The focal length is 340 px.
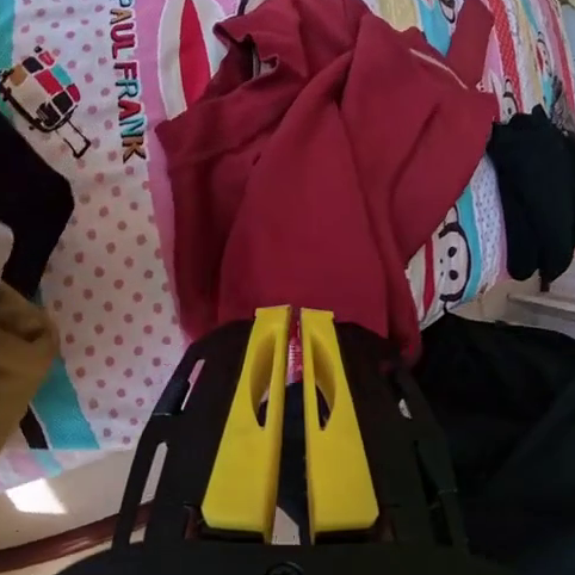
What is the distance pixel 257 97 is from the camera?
299mm

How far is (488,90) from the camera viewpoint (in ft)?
1.845

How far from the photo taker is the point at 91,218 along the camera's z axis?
0.811ft

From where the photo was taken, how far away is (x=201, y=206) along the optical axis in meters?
0.290

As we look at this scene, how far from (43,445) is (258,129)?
34.8 centimetres

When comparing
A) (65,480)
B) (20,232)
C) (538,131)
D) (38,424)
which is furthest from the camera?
(65,480)

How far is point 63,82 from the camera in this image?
0.216 meters

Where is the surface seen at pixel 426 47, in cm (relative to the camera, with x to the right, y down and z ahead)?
(20.3, -36.8, 41.3)

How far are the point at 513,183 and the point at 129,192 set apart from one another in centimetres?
65.0

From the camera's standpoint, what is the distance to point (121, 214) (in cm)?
26.2

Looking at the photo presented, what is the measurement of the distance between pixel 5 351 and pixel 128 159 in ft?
0.631

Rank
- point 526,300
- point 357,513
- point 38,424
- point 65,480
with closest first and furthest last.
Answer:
point 357,513, point 38,424, point 65,480, point 526,300

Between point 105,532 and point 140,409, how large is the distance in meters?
1.042

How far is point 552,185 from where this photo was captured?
0.515m

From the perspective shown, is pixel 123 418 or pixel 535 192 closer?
pixel 123 418

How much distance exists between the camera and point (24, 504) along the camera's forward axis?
0.732m

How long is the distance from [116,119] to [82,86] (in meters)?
0.043

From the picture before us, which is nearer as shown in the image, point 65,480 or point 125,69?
point 125,69

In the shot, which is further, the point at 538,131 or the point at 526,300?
the point at 526,300

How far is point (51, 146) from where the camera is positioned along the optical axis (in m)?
0.220

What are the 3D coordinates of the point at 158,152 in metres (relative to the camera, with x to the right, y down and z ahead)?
(-0.114, -0.120, 0.274)

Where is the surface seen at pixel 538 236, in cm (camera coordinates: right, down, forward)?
(50.8, -11.5, 56.8)

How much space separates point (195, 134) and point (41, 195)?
15.0 cm
